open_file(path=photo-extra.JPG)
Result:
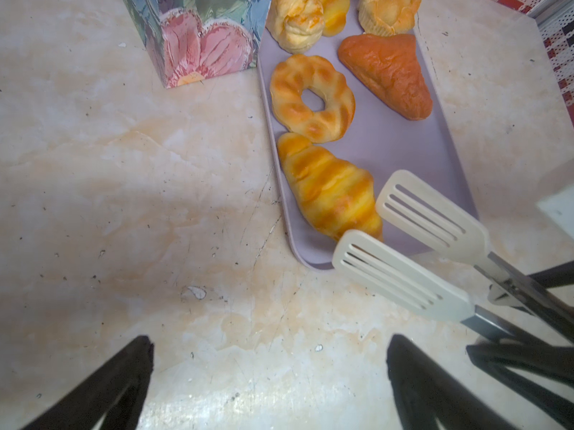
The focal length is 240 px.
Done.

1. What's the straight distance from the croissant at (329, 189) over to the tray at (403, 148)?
I get 16.8 cm.
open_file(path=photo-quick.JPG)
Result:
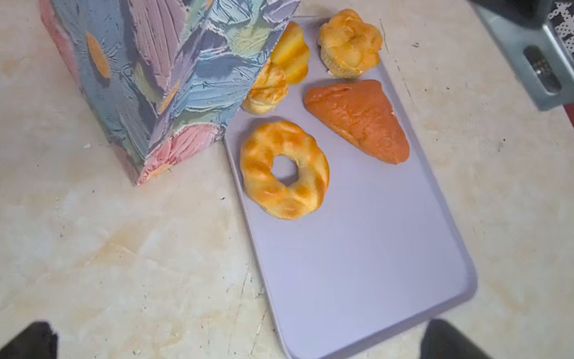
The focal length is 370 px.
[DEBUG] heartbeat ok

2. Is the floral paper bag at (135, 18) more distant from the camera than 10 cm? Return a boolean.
True
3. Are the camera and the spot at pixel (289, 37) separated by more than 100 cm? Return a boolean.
False
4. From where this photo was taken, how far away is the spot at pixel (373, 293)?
44.0 cm, roughly.
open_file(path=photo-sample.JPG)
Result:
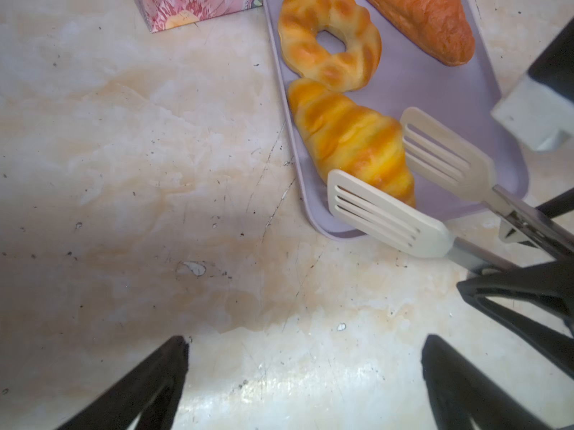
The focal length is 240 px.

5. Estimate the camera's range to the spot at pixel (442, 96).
The spot at pixel (442, 96) sits about 26.5 cm away.
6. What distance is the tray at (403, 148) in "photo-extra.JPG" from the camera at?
About 33.6 cm from the camera.
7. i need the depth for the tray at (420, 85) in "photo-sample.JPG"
Looks like 26.2 cm.
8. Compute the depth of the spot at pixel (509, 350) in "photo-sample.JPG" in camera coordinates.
That's 22.4 cm.
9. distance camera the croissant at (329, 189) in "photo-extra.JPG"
23.0 cm.
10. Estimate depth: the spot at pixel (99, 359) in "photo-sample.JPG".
The depth is 17.0 cm.
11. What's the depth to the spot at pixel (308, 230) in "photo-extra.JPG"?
The camera is 25.9 cm from the spot at pixel (308, 230) in "photo-extra.JPG".
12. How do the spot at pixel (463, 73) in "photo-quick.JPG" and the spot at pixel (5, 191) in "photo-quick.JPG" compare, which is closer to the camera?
That would be the spot at pixel (5, 191) in "photo-quick.JPG".
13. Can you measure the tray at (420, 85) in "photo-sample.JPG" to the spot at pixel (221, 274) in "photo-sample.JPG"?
I get 27.8 cm.
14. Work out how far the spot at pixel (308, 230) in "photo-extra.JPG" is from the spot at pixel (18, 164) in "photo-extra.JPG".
~26.2 cm
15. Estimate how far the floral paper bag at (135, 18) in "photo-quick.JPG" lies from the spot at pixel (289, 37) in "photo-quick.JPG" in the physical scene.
I get 27.6 cm.
